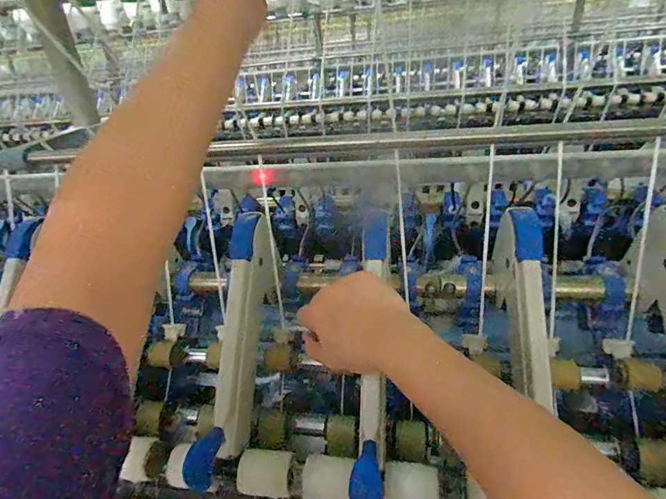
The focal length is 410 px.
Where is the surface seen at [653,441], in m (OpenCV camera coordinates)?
(0.286, 0.172, 0.368)

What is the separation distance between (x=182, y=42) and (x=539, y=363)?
0.38 m

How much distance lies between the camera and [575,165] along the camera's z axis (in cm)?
46.3

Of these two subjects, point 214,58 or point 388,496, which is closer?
point 214,58

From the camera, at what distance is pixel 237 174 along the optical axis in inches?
20.69

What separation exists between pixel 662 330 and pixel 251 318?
15.78 inches

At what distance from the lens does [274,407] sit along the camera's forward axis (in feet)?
1.45

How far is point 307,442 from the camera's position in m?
0.43

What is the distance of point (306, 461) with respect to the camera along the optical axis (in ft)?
1.39

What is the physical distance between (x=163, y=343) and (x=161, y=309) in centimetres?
4.1

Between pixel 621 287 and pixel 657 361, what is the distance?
0.248ft

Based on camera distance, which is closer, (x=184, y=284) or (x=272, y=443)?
(x=272, y=443)

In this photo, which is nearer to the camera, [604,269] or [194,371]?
[604,269]

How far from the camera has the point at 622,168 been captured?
445 millimetres

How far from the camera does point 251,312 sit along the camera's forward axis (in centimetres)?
42.0

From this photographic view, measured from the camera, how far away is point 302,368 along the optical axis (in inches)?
18.11

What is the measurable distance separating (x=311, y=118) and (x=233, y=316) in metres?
0.38

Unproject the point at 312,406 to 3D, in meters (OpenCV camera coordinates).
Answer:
(-0.023, 0.174, 0.447)

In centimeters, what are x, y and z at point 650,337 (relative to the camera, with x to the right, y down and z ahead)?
(30.6, 8.5, 39.8)

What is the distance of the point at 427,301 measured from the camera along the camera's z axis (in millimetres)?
462

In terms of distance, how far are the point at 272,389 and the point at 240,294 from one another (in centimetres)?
11.9

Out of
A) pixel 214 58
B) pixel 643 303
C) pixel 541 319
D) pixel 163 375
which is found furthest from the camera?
pixel 163 375

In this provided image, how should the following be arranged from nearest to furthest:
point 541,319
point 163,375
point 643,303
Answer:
point 541,319 < point 643,303 < point 163,375
